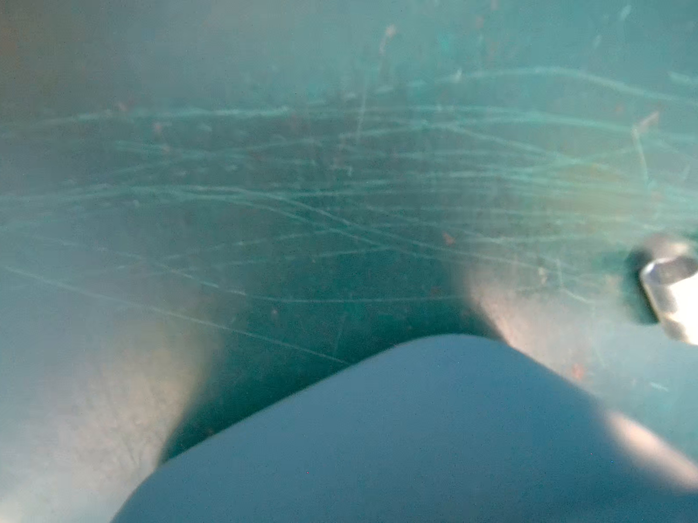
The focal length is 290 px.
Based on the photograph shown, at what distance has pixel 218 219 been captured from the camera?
2.85 inches

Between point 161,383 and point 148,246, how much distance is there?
0.038 metres

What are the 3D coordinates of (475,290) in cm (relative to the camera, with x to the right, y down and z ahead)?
(3.6, 0.8, 8.4)

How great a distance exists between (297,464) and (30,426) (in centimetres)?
8.3

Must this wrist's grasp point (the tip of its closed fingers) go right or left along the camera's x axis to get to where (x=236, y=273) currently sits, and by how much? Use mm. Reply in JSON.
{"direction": "left", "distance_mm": 29}

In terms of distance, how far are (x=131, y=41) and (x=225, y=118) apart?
0.86 inches

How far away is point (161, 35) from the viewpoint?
2.44 inches

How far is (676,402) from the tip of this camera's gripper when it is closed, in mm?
117

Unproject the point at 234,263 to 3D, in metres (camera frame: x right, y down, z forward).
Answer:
(-0.030, 0.001, 0.076)

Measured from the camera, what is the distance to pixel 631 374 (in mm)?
97

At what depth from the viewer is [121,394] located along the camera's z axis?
3.24 inches

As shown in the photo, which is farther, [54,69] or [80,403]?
[80,403]

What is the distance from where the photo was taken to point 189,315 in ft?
0.256

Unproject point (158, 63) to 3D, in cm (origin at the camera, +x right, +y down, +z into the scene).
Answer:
(-4.0, -3.9, 6.3)

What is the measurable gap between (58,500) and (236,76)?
0.430 ft

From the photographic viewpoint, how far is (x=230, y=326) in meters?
0.080

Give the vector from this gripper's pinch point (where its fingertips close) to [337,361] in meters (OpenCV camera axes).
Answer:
(-0.003, -0.026, -0.008)

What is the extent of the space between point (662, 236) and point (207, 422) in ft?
0.468

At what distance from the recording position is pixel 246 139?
68 mm

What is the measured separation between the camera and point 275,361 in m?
0.084

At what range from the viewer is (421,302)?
8.3 cm

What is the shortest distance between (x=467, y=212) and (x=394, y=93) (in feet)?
0.108

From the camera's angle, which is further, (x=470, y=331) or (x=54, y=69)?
(x=470, y=331)
